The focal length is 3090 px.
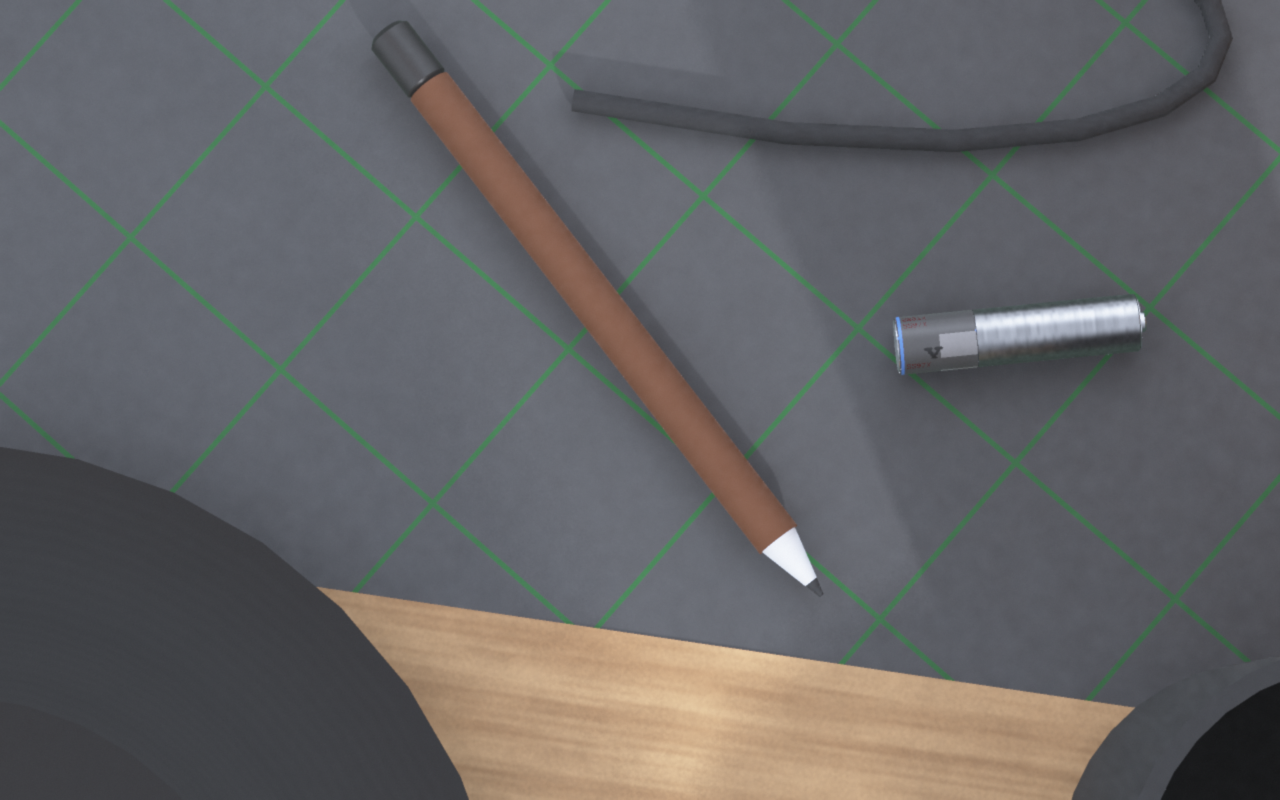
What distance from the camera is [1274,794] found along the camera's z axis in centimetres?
55.0

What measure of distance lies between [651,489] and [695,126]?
2.65 inches

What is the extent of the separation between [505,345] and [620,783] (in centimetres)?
8.3

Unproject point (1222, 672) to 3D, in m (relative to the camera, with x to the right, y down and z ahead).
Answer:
(0.096, 0.045, 0.509)

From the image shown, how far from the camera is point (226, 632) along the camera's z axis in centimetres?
55.2

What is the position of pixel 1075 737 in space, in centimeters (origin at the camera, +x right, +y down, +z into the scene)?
(7.9, 6.1, 55.7)

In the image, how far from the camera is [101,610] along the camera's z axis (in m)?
0.556

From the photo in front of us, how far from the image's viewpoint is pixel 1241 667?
49.6cm

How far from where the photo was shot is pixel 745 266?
57.0cm

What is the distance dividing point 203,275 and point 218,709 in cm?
8.1

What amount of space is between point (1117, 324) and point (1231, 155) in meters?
0.041

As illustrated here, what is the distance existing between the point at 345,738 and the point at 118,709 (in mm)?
43

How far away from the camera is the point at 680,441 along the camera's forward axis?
1.835ft

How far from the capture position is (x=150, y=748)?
559 millimetres

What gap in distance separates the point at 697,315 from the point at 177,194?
10.0cm

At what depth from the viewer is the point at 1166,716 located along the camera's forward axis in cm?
49.4

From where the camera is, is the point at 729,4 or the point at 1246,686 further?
the point at 729,4

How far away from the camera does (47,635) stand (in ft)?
1.830

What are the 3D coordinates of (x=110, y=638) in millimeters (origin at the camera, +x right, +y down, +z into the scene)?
(-95, 43, 556)
